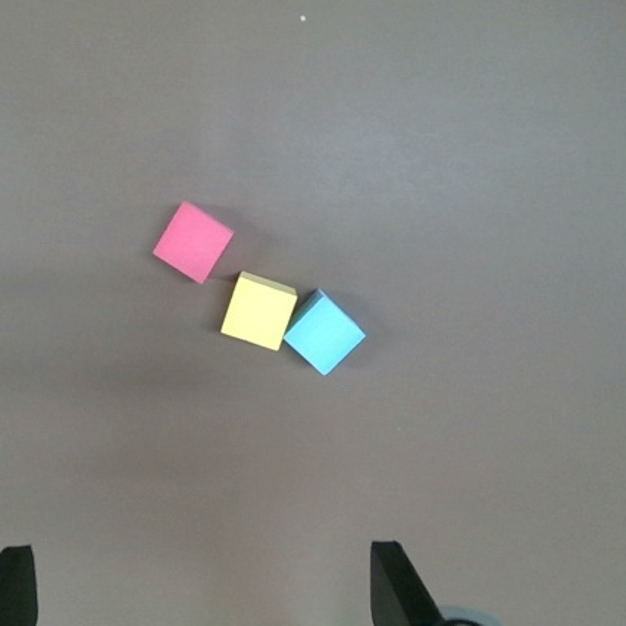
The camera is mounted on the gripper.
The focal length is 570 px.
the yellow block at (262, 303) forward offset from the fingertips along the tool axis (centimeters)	42.0
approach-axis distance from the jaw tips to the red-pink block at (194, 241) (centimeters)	41.7
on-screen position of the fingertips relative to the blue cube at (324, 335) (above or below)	below
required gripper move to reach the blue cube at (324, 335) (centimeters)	right 9.9 / up 2.2 / forward 42.2
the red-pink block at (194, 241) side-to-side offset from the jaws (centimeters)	left 3.2
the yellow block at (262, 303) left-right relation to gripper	right
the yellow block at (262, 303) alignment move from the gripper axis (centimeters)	right 3.5 / up 5.5
